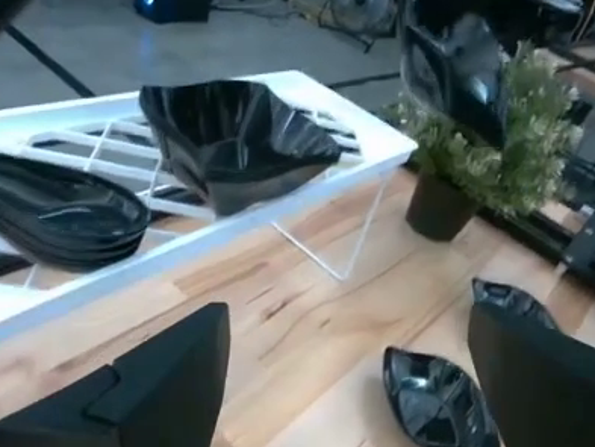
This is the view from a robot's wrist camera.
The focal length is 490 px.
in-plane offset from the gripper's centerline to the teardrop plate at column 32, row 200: left by 0.13 m; up by 0.00 m
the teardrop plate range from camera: 0.21 m
